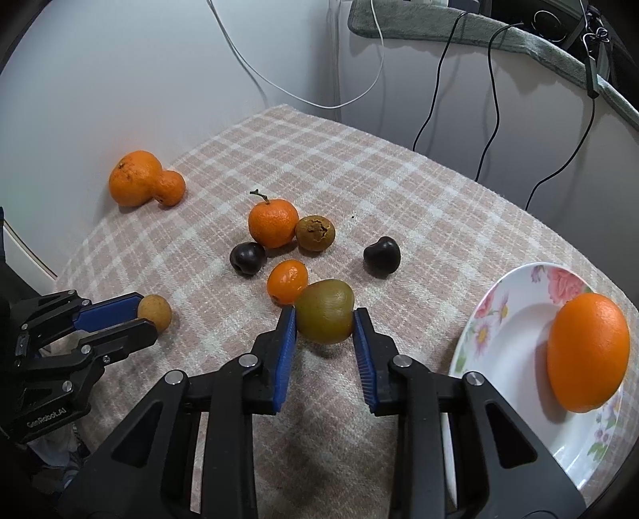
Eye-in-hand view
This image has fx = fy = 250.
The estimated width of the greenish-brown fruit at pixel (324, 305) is 0.03 m.
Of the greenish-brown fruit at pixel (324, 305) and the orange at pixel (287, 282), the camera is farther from the orange.
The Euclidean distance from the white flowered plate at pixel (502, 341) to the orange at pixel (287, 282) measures 0.14 m.
